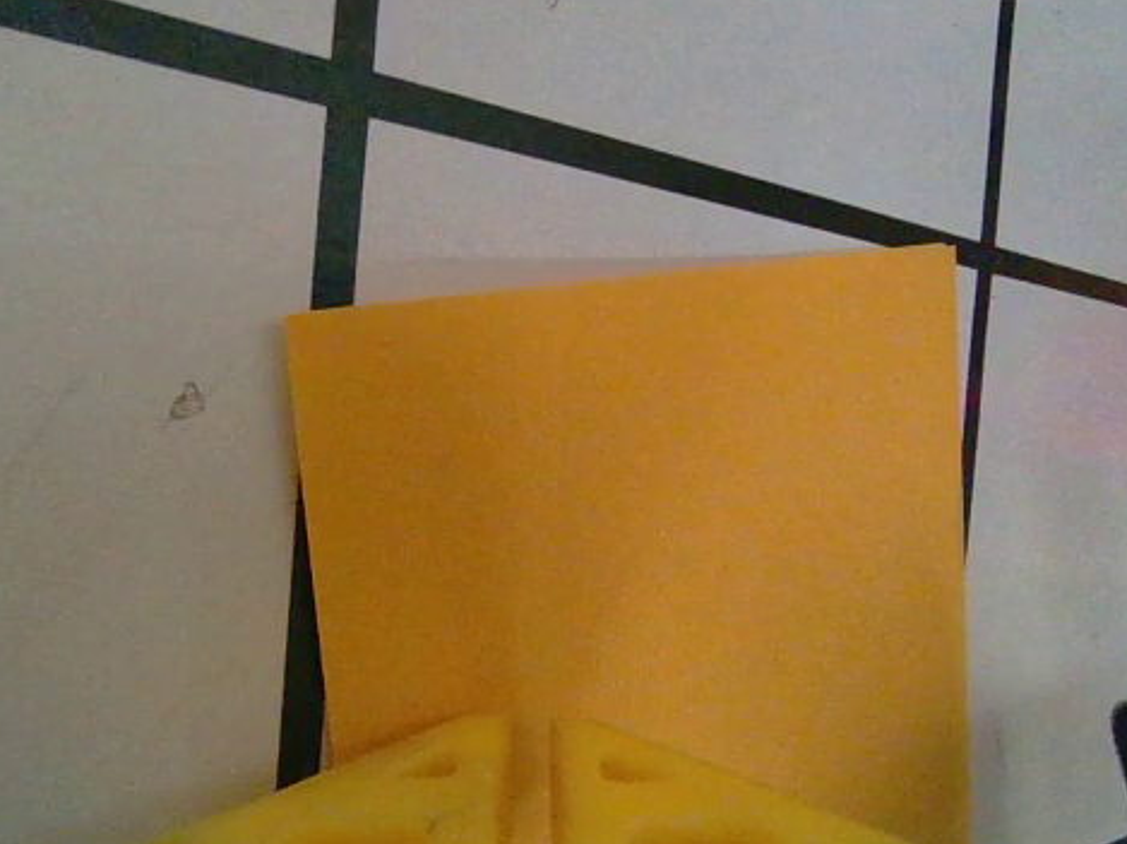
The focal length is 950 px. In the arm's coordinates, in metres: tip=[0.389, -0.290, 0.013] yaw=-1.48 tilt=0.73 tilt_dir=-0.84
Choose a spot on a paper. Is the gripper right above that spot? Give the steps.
Paper: at (630, 532)
Going straight down, the gripper lands at: (513, 754)
Offset right in the image ≈ 0.015 m
Offset up in the image ≈ 0.022 m
Image right, in the arm's axes = (cos(yaw), sin(yaw)) = (cos(-1.48), sin(-1.48)) = (0.091, -0.996)
Image up, in the arm's axes = (-sin(yaw), cos(yaw)) = (0.996, 0.091)
Move = offset right · image right + offset up · image up = 0.015 · (0.091, -0.996) + 0.022 · (0.996, 0.091) = (0.023, -0.013) m
New position = tip + move = (0.389, -0.290) + (0.023, -0.013) = (0.412, -0.303) m
Length of the move = √(0.023² + (-0.013)²) = 0.026 m
Lined up (within 0.02 m)? 0.026 ≥ 0.02, so no
